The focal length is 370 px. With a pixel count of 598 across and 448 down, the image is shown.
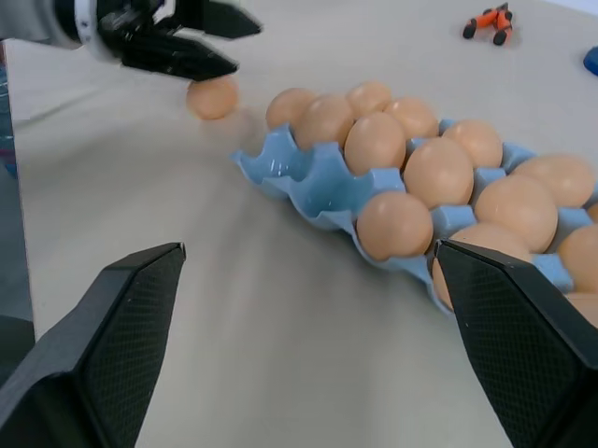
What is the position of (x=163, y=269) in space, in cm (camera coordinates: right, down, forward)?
(-3.1, 1.1, 8.7)

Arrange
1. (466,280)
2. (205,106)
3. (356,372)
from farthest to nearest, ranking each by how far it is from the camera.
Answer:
(205,106) → (356,372) → (466,280)

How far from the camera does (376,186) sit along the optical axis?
0.215m

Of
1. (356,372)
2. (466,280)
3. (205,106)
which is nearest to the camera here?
(466,280)

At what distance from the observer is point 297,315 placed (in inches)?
7.76

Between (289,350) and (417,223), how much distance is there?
90 millimetres

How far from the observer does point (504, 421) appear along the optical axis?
0.235ft

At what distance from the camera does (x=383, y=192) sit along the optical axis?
0.200m

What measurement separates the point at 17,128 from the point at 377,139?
0.310 m

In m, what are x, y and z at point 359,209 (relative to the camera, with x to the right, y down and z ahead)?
(0.039, -0.008, 0.221)

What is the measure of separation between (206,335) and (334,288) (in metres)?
0.074

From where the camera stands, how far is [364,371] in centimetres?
17.6

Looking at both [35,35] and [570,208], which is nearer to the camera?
[570,208]

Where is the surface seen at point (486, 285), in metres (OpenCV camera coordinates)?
(0.041, 0.013, 0.078)

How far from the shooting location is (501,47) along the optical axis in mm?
467

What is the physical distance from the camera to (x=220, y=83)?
0.313 m

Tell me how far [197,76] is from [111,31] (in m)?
0.063

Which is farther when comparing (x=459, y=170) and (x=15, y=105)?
(x=15, y=105)

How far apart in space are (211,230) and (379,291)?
11.1 cm

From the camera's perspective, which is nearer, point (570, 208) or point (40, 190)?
point (570, 208)

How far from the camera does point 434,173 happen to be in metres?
0.211

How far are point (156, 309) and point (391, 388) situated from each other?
0.131 m

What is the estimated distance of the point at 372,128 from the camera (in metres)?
0.236
